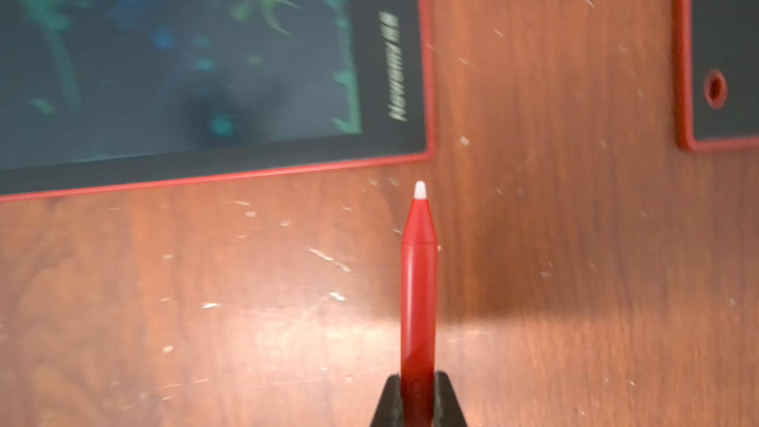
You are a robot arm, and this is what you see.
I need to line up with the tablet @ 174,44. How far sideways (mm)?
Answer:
96 millimetres left.
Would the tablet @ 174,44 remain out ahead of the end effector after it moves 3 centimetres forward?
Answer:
Yes.
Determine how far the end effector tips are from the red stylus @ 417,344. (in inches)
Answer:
0.8 inches.
